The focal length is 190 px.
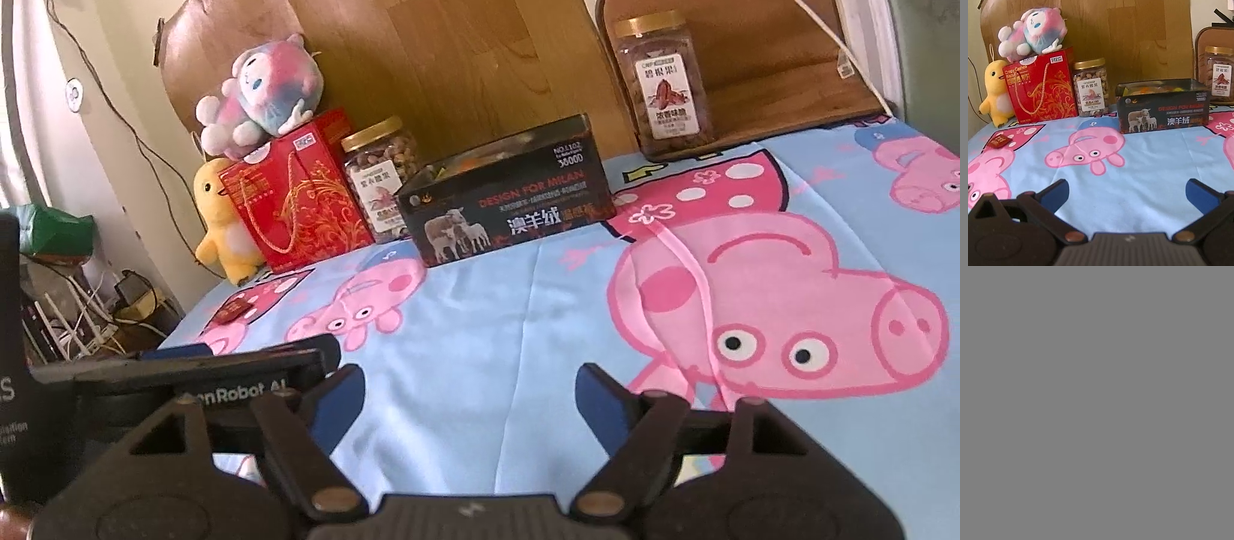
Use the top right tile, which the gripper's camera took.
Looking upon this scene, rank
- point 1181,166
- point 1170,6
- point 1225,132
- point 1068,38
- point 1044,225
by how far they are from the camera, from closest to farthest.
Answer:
point 1044,225 → point 1181,166 → point 1225,132 → point 1170,6 → point 1068,38

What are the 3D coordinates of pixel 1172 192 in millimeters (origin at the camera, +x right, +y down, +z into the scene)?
(99, 84, 237)

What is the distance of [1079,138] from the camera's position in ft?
1.363

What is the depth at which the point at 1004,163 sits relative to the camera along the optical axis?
0.372m

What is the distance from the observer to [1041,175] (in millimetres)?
321

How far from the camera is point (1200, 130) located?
355 mm

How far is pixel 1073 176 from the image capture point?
0.305 metres

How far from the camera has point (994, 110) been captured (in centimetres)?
55.9

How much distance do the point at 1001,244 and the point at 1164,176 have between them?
0.842 ft

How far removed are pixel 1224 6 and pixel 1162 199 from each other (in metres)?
0.630

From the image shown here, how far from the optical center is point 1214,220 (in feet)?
0.190

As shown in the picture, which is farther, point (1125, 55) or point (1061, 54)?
point (1125, 55)

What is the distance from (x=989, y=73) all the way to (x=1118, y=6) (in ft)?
1.499

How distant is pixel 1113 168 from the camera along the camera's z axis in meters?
0.306

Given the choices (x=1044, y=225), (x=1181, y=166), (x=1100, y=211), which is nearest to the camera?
(x=1044, y=225)

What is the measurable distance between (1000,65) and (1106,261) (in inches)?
24.26

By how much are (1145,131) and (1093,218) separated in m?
0.225

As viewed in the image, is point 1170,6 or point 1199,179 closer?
point 1199,179

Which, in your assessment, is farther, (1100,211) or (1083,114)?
(1083,114)

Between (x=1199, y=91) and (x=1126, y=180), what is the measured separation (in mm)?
233

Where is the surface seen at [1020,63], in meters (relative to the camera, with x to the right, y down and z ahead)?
(-0.235, -0.194, 0.468)

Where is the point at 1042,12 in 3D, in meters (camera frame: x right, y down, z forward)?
(-0.184, -0.350, 0.445)

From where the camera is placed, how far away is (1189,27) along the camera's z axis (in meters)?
0.477
